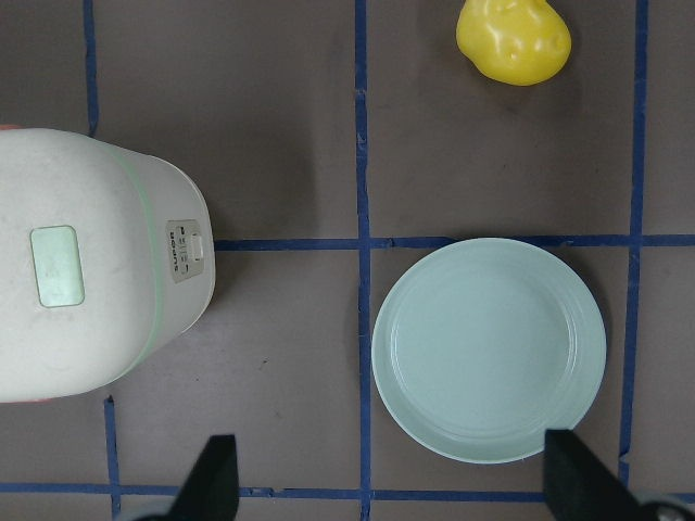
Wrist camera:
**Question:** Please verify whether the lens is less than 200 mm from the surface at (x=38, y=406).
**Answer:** Nope.

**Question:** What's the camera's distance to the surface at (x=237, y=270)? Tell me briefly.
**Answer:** Roughly 466 mm.

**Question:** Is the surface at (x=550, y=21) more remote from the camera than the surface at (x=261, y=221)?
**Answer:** Nope.

